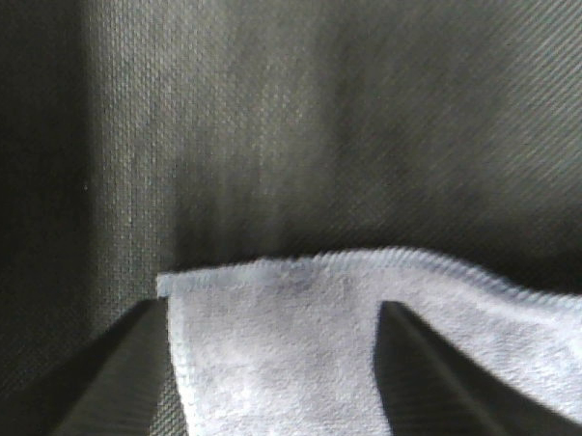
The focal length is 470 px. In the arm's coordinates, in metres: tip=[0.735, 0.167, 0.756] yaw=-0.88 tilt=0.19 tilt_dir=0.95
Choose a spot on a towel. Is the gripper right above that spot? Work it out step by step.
Towel: at (274, 337)
Going straight down, the gripper lands at: (273, 296)
Gap right in the picture ≈ 0.001 m
Gap up in the picture ≈ -0.013 m
Picture right, in the arm's axes = (cos(yaw), sin(yaw)) = (cos(-0.88), sin(-0.88)) = (0.637, -0.771)
Picture up, in the arm's axes = (-sin(yaw), cos(yaw)) = (0.771, 0.637)
Move = gap right * picture right + gap up * picture up = 0.001 * (0.637, -0.771) + (-0.013) * (0.771, 0.637) = (-0.009, -0.009) m
Target = tip + move = (0.735, 0.167) + (-0.009, -0.009) = (0.726, 0.158) m
Distance to move = sqrt((-0.009)^2 + (-0.009)^2) = 0.013 m
Lined up (within 0.02 m)? 0.013 < 0.02, so yes
